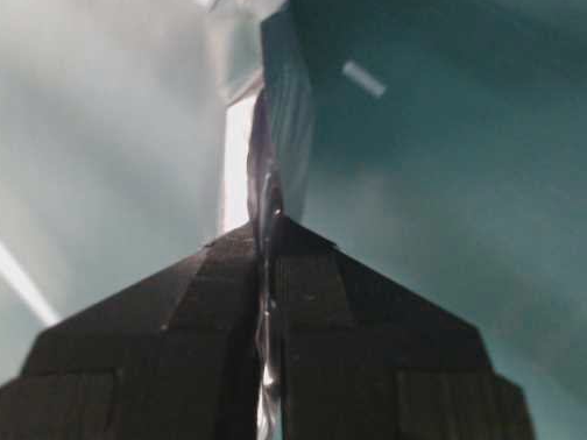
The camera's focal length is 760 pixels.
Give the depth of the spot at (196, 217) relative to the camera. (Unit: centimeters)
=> About 31.6 cm.
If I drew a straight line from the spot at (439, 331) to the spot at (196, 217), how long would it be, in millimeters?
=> About 234 mm.
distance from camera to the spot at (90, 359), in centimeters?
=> About 8.3 cm.
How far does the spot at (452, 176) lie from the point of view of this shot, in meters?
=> About 0.245 m.
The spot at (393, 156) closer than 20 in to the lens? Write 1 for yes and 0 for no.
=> 1
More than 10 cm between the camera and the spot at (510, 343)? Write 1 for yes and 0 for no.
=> 1
